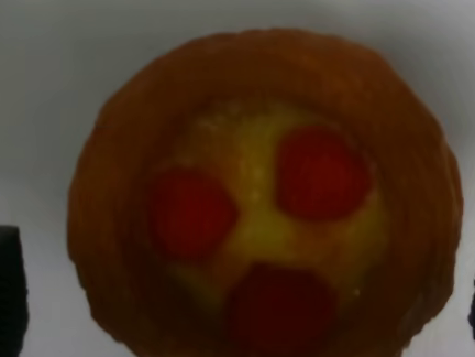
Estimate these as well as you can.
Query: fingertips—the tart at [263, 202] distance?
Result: Around 0.6 inches.
